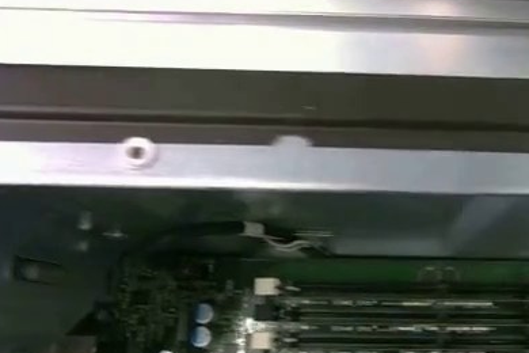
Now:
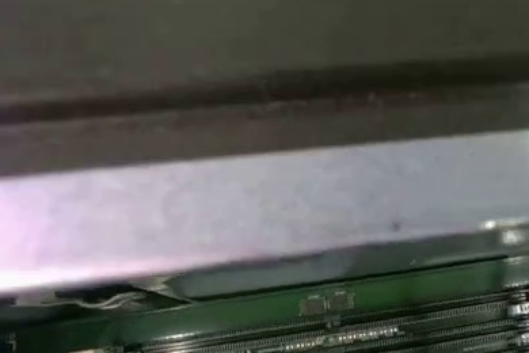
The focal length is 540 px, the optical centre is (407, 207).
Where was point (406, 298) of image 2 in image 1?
[501, 280]
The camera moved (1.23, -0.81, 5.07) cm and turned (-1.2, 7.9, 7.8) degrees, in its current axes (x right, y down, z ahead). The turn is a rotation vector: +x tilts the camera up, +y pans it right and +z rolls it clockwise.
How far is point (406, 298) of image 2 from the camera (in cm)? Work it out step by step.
Match in image 1: (501, 280)
Lens distortion: small
Corrected for the turn = (501, 280) rotated by (1.2, -7.9, -7.8) degrees = (434, 259)
Disparity in y = 259 − 298 = -39 px
Pixels from centre = 259 − 207 = 52 px
Depth = (focal length × move down − pixels from centre × move ahead) ÷ disparity = (540 × (-0.81) − 52 × 5.07) ÷ (-39) = (-437.4 − 263.64) ÷ (-39) = -701.04 ÷ (-39) = 18.0 cm
